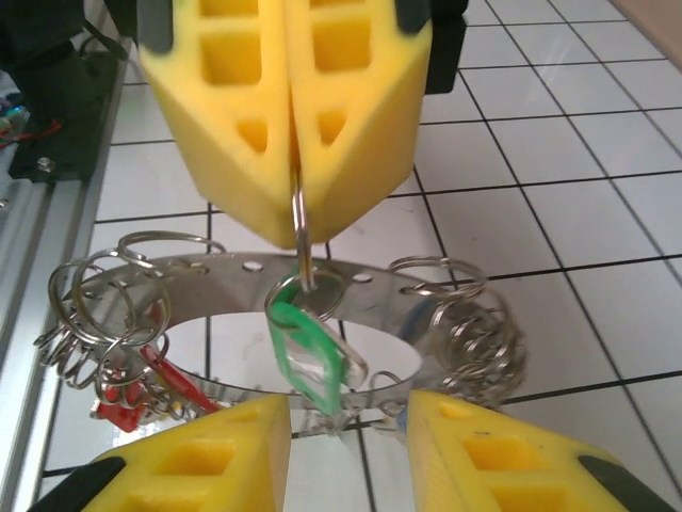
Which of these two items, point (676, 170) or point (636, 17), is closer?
point (676, 170)

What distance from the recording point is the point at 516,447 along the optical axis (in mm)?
70

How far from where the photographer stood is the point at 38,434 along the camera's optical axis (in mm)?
269

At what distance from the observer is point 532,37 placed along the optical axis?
1.886 feet

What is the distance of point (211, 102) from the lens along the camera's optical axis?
0.225 ft

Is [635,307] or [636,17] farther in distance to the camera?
[636,17]

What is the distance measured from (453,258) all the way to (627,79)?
1.282 ft

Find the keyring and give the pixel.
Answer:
(229,267)

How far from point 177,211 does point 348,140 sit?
342 mm

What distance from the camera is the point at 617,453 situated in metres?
0.282

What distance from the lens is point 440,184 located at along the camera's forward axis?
1.352ft

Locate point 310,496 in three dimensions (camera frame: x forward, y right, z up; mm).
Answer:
(259, -19, -146)

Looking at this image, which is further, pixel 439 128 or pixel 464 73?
pixel 464 73

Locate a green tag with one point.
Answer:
(309, 357)

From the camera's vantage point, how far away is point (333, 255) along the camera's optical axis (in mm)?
359

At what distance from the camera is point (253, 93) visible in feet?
0.226

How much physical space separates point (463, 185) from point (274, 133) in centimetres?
37.3

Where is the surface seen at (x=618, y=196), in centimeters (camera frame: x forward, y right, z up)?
(41.5, 27.7, 6.3)

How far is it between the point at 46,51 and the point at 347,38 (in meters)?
0.408
